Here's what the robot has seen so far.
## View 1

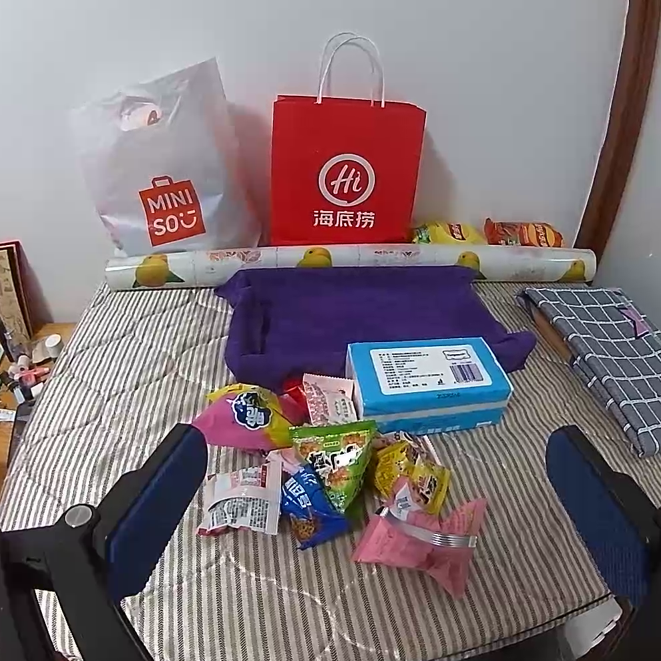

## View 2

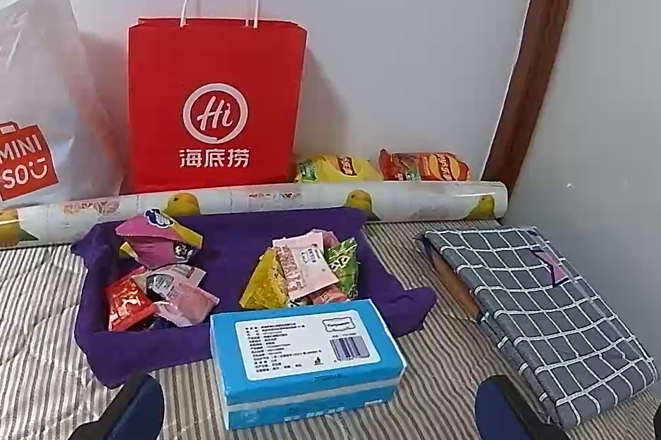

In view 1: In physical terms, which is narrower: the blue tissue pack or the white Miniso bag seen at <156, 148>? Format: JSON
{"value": "blue tissue pack"}

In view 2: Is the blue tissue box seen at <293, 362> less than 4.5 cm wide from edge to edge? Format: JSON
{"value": false}

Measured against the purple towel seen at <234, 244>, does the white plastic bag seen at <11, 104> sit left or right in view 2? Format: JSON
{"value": "left"}

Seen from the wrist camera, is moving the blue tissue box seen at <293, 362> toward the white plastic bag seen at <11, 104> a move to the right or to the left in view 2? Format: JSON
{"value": "left"}

